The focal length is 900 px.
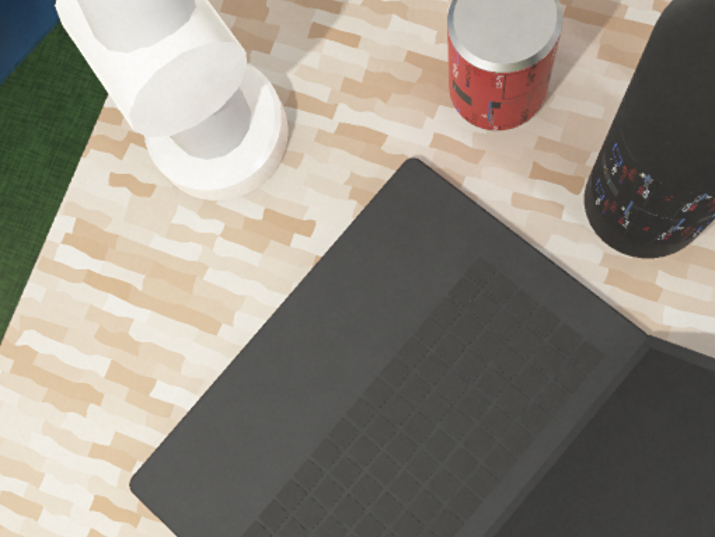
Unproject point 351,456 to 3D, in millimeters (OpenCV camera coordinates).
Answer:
(-4, 133, 633)

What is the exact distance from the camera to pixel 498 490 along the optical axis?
617 mm

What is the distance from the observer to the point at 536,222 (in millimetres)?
668

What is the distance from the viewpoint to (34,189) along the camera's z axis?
59.26 inches

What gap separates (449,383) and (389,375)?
0.043 metres

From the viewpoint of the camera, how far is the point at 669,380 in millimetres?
584

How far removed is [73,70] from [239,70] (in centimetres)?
110.0

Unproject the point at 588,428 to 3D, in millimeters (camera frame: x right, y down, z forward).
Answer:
(156, 108, 608)

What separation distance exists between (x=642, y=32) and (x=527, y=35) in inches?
6.08

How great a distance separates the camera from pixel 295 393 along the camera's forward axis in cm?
64.7

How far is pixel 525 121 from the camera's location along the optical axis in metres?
0.677

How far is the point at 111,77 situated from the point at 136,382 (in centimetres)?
25.2

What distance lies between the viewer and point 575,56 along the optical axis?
693 millimetres

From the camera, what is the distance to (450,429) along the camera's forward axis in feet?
2.062

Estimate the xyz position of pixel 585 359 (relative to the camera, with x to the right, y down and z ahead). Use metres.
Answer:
(0.159, 0.064, 0.629)

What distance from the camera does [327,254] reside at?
0.668m
